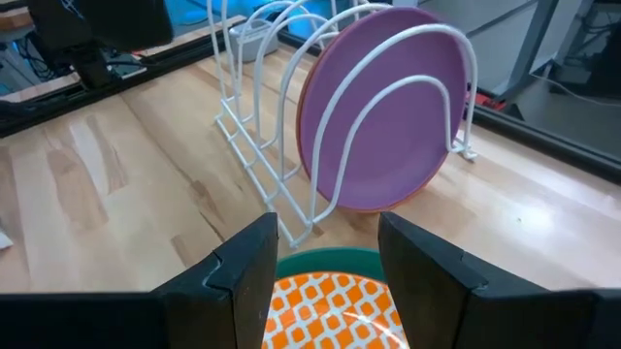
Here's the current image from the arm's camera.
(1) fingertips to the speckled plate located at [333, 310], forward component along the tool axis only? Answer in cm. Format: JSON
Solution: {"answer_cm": 9.6}
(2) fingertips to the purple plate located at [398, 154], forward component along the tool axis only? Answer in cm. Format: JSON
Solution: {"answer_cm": 22.7}
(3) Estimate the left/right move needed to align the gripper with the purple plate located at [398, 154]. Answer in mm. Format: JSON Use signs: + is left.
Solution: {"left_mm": -83}
